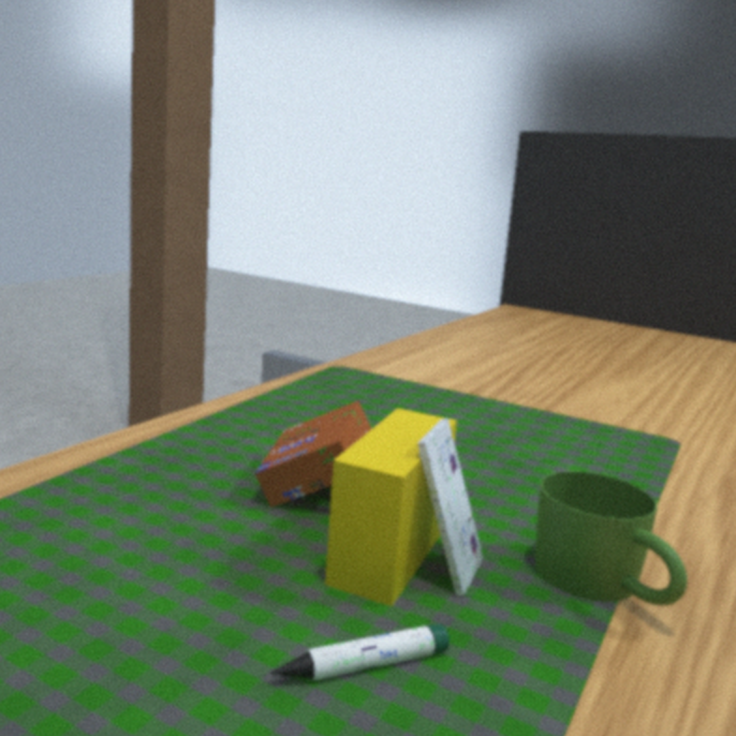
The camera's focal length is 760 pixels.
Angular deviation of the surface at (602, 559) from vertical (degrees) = 4
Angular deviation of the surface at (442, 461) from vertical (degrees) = 20
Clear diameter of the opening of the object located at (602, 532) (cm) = 7.3
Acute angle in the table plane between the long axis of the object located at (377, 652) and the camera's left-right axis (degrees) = 26
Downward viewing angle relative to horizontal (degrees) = 16
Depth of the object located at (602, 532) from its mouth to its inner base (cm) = 5.5
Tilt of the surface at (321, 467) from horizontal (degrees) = 90
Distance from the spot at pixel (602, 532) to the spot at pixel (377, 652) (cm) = 17.3
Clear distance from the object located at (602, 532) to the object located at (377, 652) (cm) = 11.2
